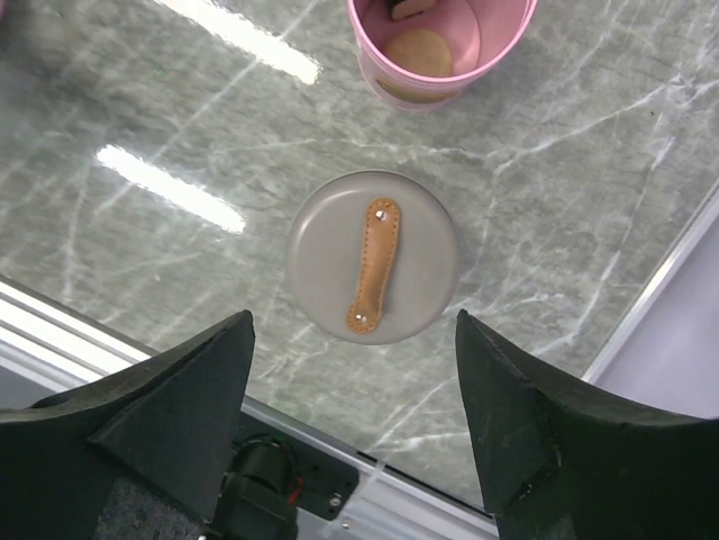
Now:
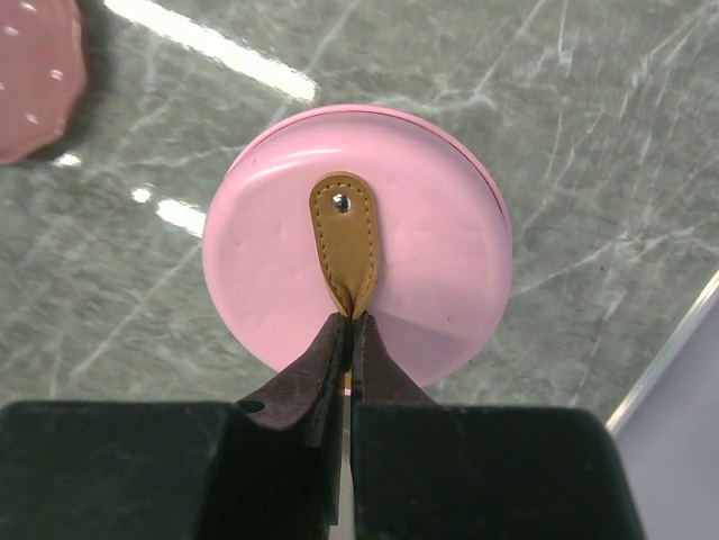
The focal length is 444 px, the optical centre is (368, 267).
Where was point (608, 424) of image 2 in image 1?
[647, 287]
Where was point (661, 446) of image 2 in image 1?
[700, 304]
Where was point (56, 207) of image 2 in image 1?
[99, 18]
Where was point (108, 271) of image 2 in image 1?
[148, 94]
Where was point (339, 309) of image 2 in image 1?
moved
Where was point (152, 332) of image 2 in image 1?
[187, 165]
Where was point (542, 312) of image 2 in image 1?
[590, 158]
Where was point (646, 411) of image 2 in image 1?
[685, 273]
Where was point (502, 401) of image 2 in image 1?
[545, 255]
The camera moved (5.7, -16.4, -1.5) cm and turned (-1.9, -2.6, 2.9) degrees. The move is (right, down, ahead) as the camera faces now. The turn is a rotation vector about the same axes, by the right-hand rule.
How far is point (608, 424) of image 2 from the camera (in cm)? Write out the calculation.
In image 1: (647, 287)
Lens distortion: small
Without the rotation = (647, 287) rotated by (1.9, 2.6, -2.9) degrees = (676, 258)
Parallax in y = 258 − 424 = -166 px
Pixels from centre = 258 − 267 = -9 px
Depth = (focal length × move down − pixels from centre × move ahead) ÷ parallax = (444 × (-16.4) − (-9) × (-1.5)) ÷ (-166) = (-7281.6 − 13.5) ÷ (-166) = -7295.1 ÷ (-166) = 43.9 cm
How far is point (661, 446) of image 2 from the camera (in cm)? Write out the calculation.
In image 1: (700, 304)
Lens distortion: small
Without the rotation = (700, 304) rotated by (1.9, 2.6, -2.9) degrees = (733, 272)
Parallax in y = 272 − 446 = -174 px
Pixels from centre = 272 − 267 = 5 px
Depth = (focal length × move down − pixels from centre × move ahead) ÷ parallax = (444 × (-16.4) − 5 × (-1.5)) ÷ (-174) = (-7281.6 − (-7.5)) ÷ (-174) = -7274.1 ÷ (-174) = 41.8 cm
